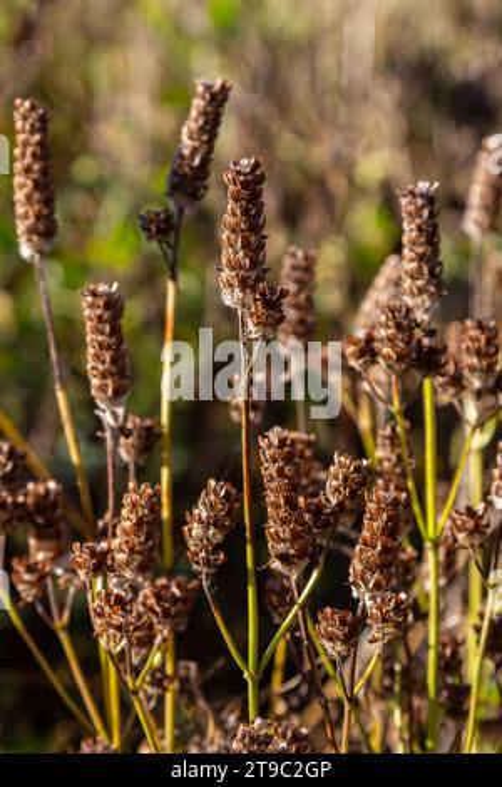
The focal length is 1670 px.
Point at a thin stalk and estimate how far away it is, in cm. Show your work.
Position in the image: (250, 534)
Edges: (240, 313), (253, 719)
Size in pixels = √((253 - 240)² + (719 - 313)²) = 406 px
True size ≈ 8.0 cm
Distance = focal length × true size / size in pixels = 1670 × 8.0 / 406 = 32.9 cm
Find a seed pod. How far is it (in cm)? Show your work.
Position in the image: (32, 180)
Edges: (29, 99), (32, 258)
Size in pixels = √((32 - 29)² + (258 - 99)²) = 159 px
True size ≈ 3.6 cm
Distance = focal length × true size / size in pixels = 1670 × 3.6 / 159 = 37.8 cm
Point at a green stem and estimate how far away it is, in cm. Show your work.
Position in the image: (407, 457)
Edges: (392, 379), (424, 540)
Size in pixels = √((424 - 392)² + (540 - 379)²) = 164 px
True size ≈ 3.5 cm
Distance = focal length × true size / size in pixels = 1670 × 3.5 / 164 = 35.6 cm
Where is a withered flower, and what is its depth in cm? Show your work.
Position in the image: (198, 143)
Edges: (181, 206), (216, 79)
Size in pixels = √((216 - 181)² + (206 - 79)²) = 132 px
True size ≈ 3.0 cm
Distance = focal length × true size / size in pixels = 1670 × 3.0 / 132 = 38.0 cm
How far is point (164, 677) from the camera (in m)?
0.37
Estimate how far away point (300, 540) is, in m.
0.32
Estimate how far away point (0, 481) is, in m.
0.36
